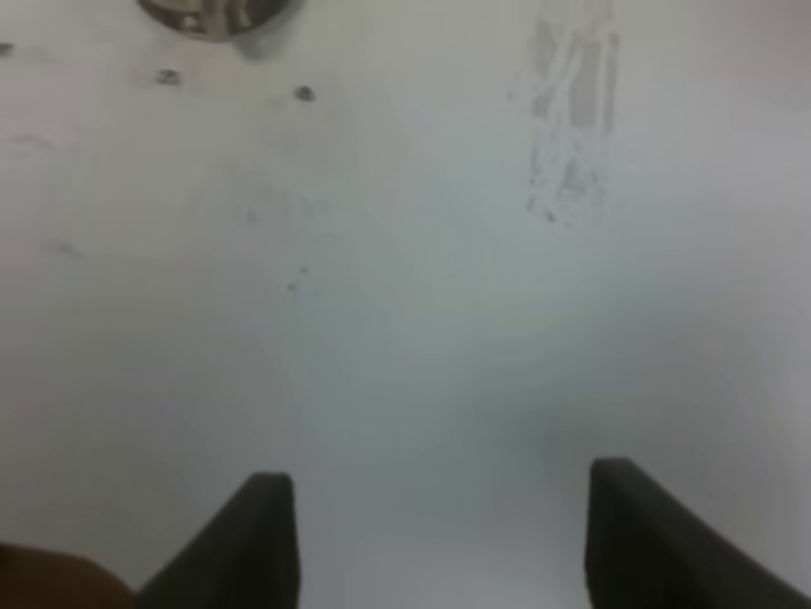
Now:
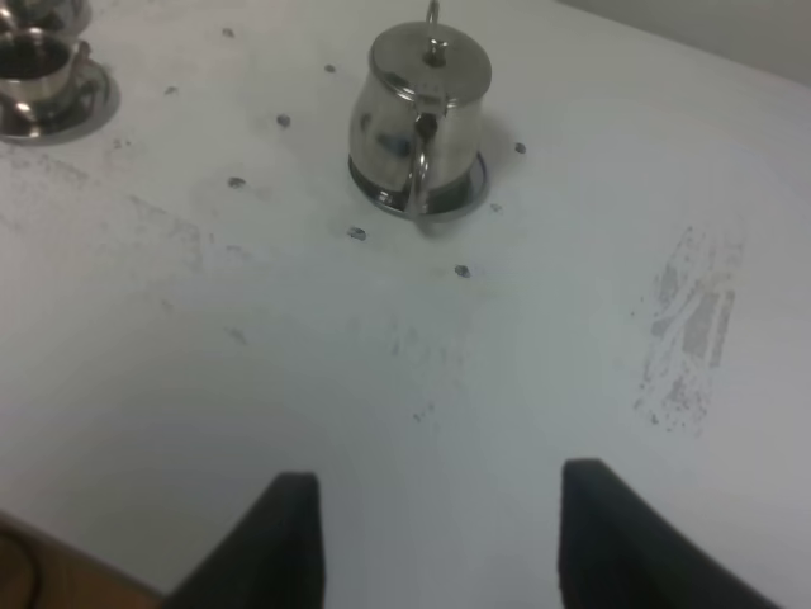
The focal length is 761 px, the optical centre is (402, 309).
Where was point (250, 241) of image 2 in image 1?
[39, 123]
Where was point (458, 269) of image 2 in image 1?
[298, 93]
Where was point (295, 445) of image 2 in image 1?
[162, 361]
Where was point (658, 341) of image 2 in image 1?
[542, 121]
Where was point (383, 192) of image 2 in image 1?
[187, 16]
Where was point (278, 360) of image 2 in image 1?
[114, 266]
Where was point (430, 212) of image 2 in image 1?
[252, 24]
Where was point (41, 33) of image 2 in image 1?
out of view
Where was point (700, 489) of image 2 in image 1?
[608, 281]
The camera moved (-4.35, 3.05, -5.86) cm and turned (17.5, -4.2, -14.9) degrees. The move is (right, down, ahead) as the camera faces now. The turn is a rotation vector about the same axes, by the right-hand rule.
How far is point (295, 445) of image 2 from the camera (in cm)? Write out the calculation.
In image 1: (162, 361)
Lens distortion: small
Without the rotation = (162, 361) rotated by (-17.5, 4.2, 14.9) degrees = (174, 540)
Parallax in x = 174 − 295 = -121 px
Pixels from centre = 174 − 402 = -228 px
Depth = (focal length × move right − pixels from centre × move ahead) ÷ parallax = (761 × (-4.35) − (-228) × (-5.86)) ÷ (-121) = (-3310.35 − 1336.08) ÷ (-121) = -4646.43 ÷ (-121) = 38.4 cm
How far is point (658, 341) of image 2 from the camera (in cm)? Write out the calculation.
In image 1: (542, 121)
Lens distortion: small
Without the rotation = (542, 121) rotated by (-17.5, 4.2, 14.9) degrees = (611, 403)
Parallax in y = 403 − 341 = 62 px
Pixels from centre = 403 − 309 = 94 px
Depth = (focal length × move down − pixels from centre × move ahead) ÷ parallax = (761 × 3.05 − 94 × (-5.86)) ÷ 62 = (2321.05 − (-550.84)) ÷ 62 = 2871.89 ÷ 62 = 46.3 cm
